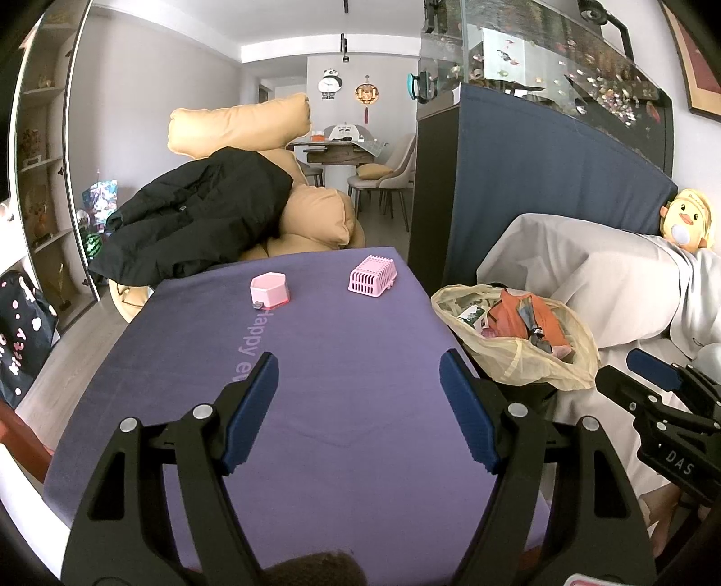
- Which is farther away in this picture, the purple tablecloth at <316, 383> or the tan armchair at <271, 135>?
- The farther one is the tan armchair.
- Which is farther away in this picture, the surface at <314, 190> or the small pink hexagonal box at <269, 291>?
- The farther one is the surface at <314, 190>.
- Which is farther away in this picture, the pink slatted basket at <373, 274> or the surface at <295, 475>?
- The farther one is the pink slatted basket at <373, 274>.
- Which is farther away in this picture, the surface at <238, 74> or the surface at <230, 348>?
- The farther one is the surface at <238, 74>.
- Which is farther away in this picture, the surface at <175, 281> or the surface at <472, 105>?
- The farther one is the surface at <175, 281>.
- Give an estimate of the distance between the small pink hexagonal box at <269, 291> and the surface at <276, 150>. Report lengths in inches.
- Looks like 34.7 in.
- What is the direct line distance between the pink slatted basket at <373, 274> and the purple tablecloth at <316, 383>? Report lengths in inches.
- About 8.1 in, straight-line.
